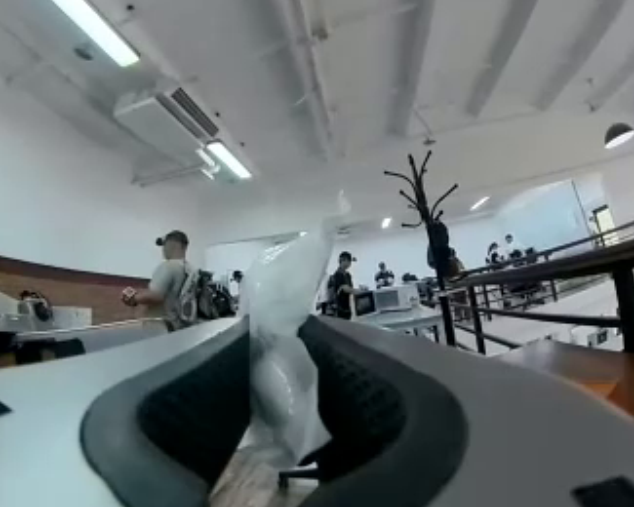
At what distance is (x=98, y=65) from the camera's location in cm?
229.7

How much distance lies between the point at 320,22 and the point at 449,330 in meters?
3.175

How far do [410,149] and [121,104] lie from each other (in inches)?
212.67

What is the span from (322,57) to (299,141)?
2.136m

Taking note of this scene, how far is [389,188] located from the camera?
5987 mm

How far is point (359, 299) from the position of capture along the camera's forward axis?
379.3 centimetres

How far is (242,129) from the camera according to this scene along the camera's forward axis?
4.523m

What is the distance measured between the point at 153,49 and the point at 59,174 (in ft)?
6.838

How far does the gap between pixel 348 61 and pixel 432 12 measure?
1.318 meters

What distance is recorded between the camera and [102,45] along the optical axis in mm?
1689

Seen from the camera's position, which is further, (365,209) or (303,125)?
(365,209)

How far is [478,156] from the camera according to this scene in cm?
580.2

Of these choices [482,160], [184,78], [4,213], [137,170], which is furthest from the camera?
[482,160]

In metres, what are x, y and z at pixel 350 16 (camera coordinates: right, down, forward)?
(0.489, -2.754, 2.775)

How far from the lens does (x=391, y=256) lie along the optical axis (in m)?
6.500

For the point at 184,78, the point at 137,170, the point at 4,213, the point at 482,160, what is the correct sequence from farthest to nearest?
1. the point at 482,160
2. the point at 137,170
3. the point at 184,78
4. the point at 4,213

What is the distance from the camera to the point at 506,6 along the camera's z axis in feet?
9.393

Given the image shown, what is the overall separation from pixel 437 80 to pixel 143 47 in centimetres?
461.3

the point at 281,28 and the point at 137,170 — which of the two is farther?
the point at 137,170

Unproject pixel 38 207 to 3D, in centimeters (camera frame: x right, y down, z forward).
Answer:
(-333.5, -35.0, 263.0)

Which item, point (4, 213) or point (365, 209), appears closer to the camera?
point (4, 213)

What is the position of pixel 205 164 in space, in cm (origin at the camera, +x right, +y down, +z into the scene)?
(-170.1, -131.4, 414.7)

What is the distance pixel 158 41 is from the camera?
242.8cm
